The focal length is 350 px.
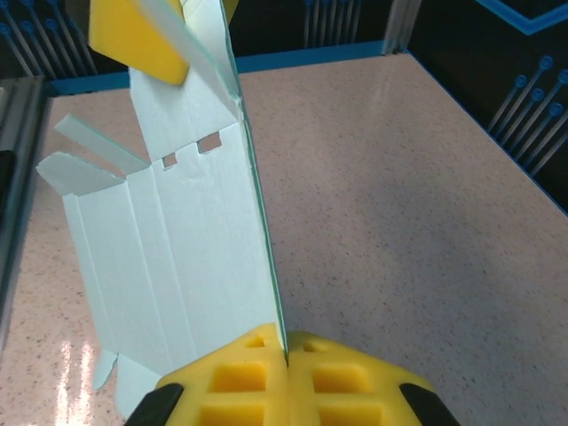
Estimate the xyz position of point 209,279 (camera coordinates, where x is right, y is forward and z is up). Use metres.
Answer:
(-0.030, 0.137, -0.025)

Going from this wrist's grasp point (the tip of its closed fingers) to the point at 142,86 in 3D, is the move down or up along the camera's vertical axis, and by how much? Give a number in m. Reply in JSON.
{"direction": "up", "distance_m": 0.094}

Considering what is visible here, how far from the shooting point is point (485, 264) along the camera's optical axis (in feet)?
1.40

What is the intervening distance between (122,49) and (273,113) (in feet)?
1.61

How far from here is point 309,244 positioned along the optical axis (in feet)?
1.43

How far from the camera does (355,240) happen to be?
1.450ft

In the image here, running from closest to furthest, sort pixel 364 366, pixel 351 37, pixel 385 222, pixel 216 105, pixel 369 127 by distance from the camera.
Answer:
pixel 364 366 < pixel 216 105 < pixel 385 222 < pixel 369 127 < pixel 351 37

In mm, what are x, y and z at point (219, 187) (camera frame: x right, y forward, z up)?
(-23, 120, 10)

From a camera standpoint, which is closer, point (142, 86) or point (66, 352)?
point (142, 86)

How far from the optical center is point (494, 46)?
0.56 metres

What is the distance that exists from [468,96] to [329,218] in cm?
39.7

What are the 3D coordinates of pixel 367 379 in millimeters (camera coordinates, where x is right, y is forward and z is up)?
(16, 67, -31)

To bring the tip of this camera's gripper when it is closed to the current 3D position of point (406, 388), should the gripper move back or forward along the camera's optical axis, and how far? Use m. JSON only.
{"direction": "back", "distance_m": 0.032}

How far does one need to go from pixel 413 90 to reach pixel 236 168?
2.102ft

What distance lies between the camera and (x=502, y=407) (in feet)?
1.08

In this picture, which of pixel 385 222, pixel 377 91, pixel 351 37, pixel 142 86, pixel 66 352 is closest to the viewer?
pixel 142 86

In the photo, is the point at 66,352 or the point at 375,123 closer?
the point at 66,352

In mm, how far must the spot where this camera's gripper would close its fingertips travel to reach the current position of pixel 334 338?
293

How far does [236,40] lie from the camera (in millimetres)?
701

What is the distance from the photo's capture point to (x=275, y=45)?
73.4cm

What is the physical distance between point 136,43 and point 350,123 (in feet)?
1.65

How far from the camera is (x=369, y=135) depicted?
57.0 cm

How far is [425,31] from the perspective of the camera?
71.3cm

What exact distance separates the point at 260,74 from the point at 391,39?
0.33m

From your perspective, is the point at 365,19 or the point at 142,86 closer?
the point at 142,86

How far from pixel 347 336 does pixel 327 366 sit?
0.32 m

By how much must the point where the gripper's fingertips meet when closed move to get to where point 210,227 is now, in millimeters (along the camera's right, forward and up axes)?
(-29, 36, 30)
